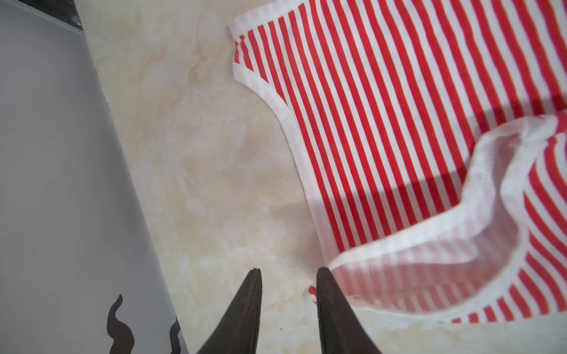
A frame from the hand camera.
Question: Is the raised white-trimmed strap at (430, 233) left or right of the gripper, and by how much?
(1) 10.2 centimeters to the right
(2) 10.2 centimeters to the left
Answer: (1) 10.2 centimeters to the right

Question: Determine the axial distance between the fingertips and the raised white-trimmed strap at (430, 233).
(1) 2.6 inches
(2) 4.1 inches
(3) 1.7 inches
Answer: (3) 1.7 inches

